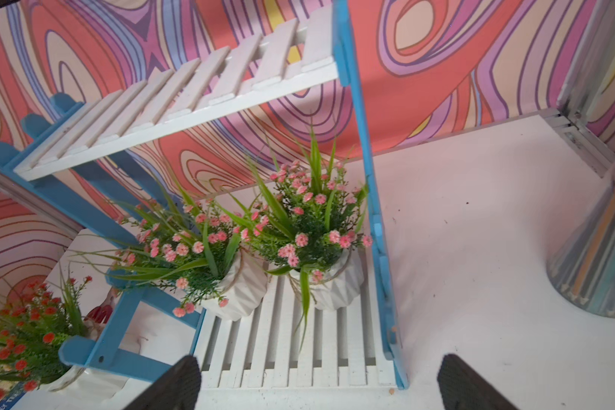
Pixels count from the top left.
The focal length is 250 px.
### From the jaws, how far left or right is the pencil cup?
right: 261 millimeters

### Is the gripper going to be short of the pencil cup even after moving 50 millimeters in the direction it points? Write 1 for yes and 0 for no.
1

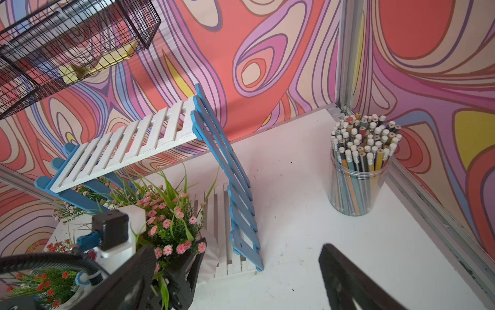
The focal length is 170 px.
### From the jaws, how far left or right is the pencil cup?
right: 193 millimeters

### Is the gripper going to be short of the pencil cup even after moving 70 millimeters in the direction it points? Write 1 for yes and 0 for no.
1

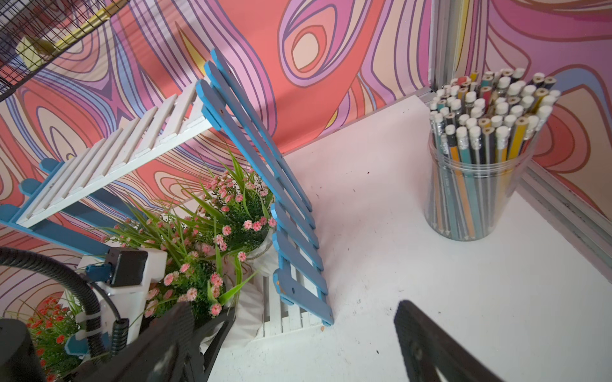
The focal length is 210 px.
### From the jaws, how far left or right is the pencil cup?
right: 181 millimeters

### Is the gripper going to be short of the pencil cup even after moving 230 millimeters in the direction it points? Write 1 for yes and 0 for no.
0

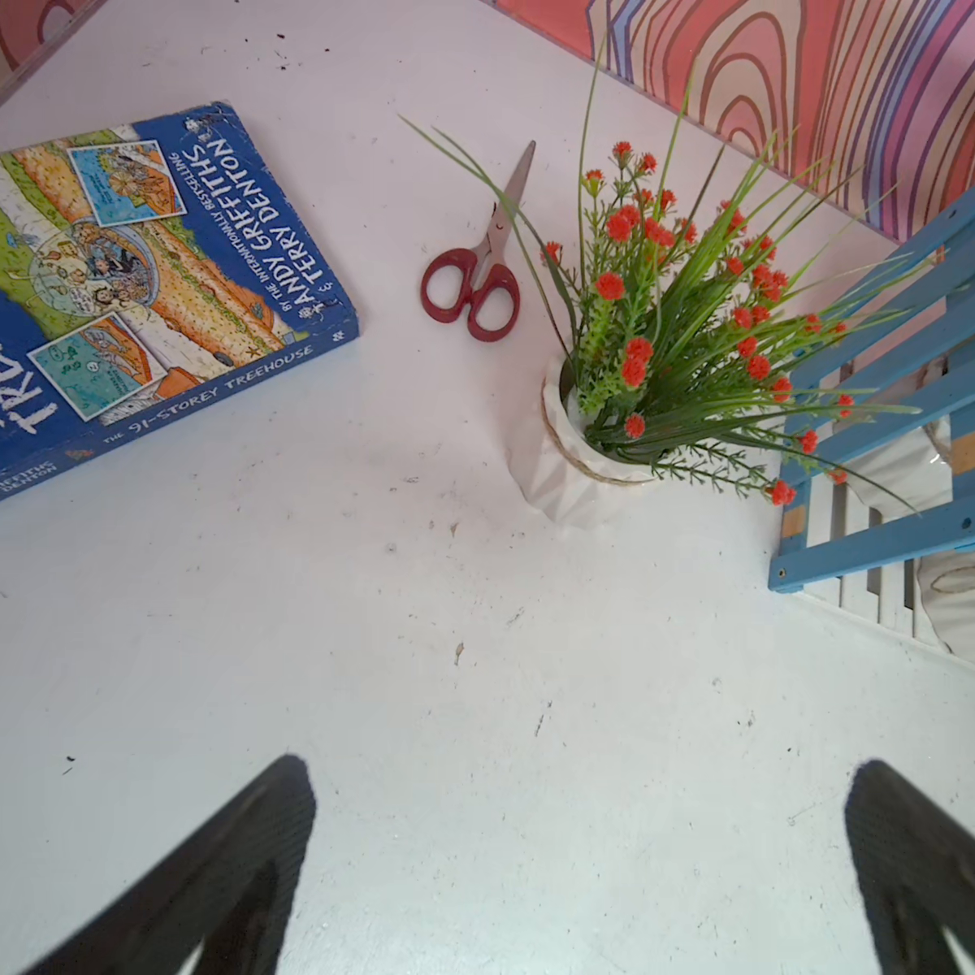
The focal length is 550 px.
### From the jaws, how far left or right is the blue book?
left: 246 millimeters

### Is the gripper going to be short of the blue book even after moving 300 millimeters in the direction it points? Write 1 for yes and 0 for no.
0

